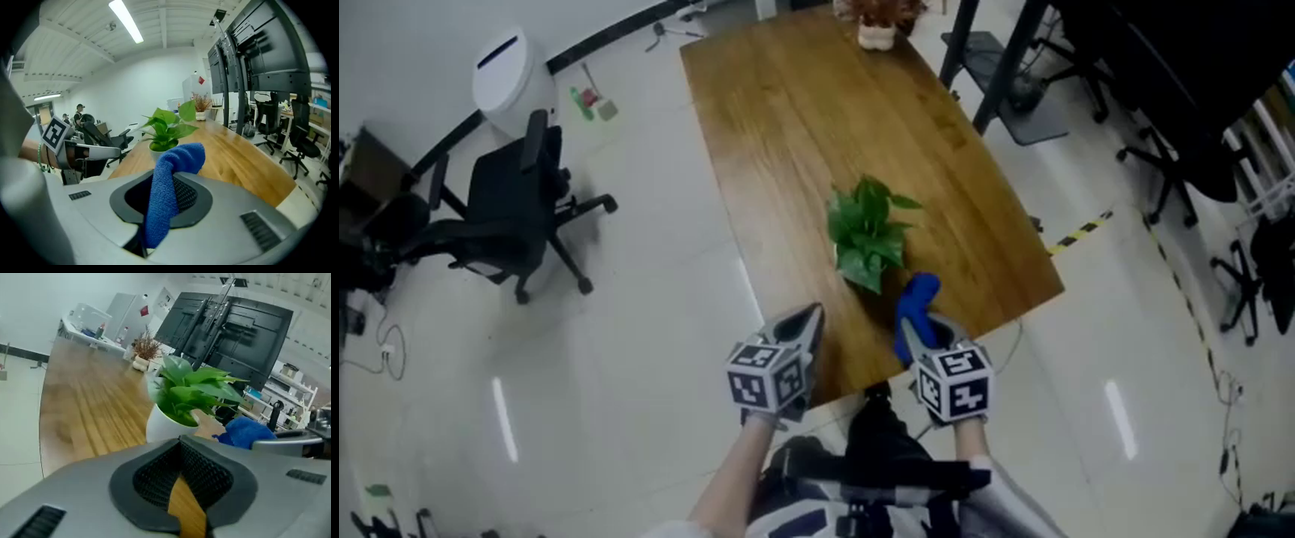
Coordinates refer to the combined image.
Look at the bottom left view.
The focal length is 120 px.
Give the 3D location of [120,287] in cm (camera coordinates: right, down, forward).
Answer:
(-76.8, -178.9, 131.9)

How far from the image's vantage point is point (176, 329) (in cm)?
102.0

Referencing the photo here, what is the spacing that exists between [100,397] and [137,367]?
0.489m

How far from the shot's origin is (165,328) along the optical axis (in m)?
1.117

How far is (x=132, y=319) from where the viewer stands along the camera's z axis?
1420 millimetres

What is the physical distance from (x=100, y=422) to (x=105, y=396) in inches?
4.29

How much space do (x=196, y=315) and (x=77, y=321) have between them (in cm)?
107.6

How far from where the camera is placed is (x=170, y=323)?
1.079 meters

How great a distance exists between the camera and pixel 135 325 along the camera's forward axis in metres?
1.512

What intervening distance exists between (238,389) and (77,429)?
7.051ft

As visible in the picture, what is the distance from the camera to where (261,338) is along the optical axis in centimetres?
59.1

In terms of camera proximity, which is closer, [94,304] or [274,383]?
[94,304]

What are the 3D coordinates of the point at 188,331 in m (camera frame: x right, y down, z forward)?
(0.173, -0.567, 0.813)

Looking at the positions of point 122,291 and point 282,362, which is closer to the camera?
point 122,291

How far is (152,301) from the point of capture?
1.749m

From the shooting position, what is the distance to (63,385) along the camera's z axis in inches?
9.55

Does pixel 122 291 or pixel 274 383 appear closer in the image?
pixel 122 291
